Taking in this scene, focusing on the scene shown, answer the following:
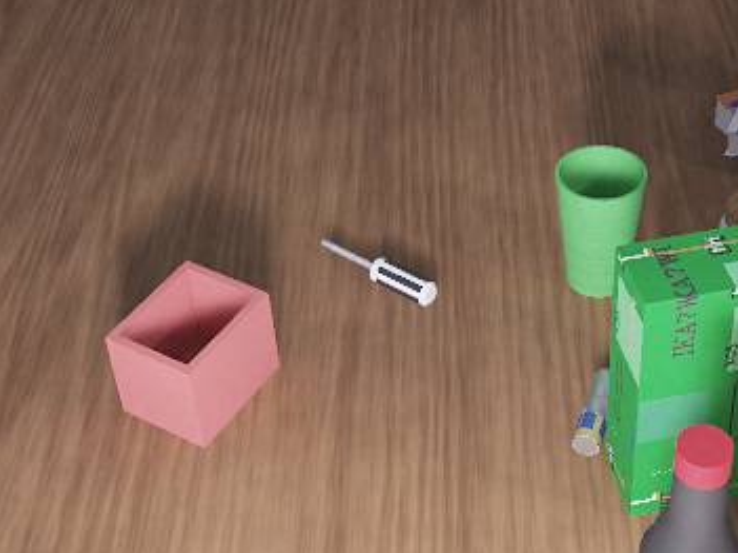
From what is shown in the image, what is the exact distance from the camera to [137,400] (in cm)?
110.8

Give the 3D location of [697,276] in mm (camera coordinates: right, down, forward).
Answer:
(205, 0, 900)

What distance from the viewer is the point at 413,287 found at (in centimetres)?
118.2

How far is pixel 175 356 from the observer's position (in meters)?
1.155

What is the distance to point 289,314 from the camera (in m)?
1.198

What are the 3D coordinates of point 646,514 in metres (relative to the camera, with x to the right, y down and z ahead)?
(0.195, 0.166, 1.020)

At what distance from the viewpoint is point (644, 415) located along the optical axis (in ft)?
3.118

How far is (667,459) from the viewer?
3.230ft

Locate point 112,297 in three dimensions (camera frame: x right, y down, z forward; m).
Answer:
(-0.217, 0.017, 1.229)

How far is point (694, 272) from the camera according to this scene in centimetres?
90.3

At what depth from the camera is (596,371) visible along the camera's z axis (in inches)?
44.31

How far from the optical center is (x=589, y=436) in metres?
1.050
